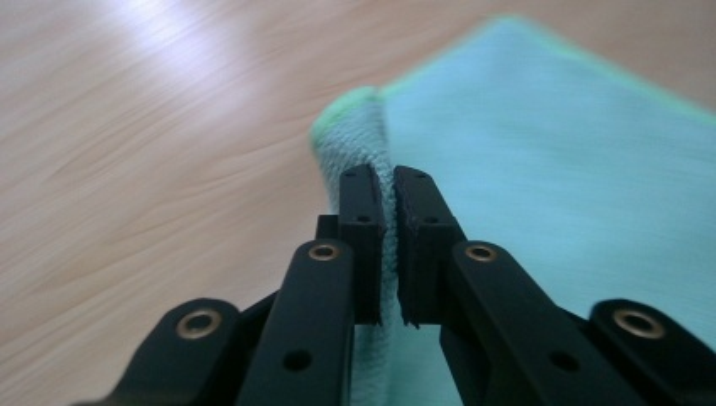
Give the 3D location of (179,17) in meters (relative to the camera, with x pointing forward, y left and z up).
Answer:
(0.244, 0.120, 0.124)

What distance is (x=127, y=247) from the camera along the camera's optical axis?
0.159 m

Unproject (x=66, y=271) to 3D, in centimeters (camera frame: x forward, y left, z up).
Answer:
(15.6, 12.5, -2.9)

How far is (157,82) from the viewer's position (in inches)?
8.37

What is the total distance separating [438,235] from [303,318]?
0.121 ft

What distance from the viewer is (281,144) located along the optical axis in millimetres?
182

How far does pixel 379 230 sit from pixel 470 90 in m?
0.137

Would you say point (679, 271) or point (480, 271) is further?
point (679, 271)

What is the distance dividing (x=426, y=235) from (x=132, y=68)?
0.738 feet

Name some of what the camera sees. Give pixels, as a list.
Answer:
- cloth (372, 142)

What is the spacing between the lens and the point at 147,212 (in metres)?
0.168

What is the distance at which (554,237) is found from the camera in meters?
0.147

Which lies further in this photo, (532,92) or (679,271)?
(532,92)

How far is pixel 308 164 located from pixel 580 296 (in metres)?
0.125

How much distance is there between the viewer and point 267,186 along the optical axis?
0.170 meters

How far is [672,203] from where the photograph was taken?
0.495 feet

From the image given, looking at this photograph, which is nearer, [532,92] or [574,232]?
[574,232]

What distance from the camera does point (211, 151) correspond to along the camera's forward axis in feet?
0.601
